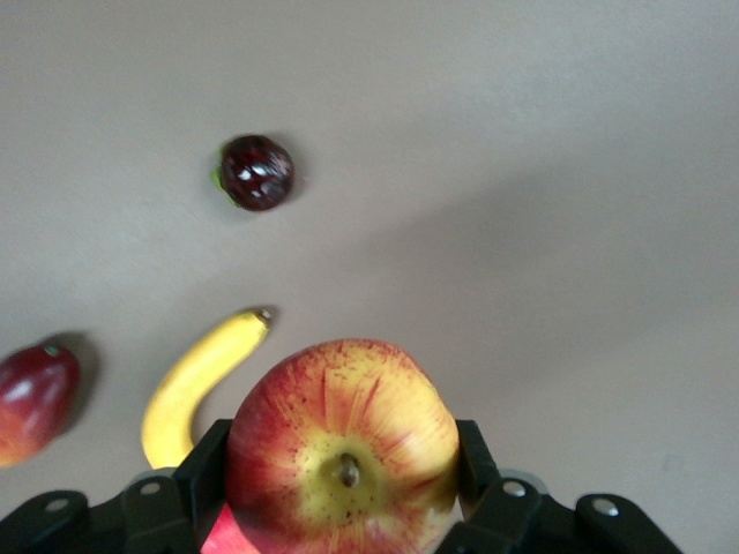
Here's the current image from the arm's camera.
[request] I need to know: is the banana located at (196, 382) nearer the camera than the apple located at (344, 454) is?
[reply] no
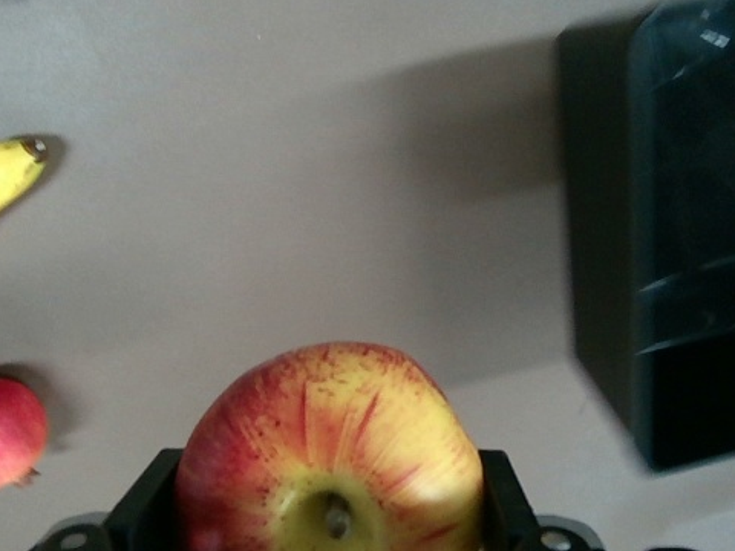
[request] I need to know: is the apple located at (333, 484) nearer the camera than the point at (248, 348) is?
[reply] yes
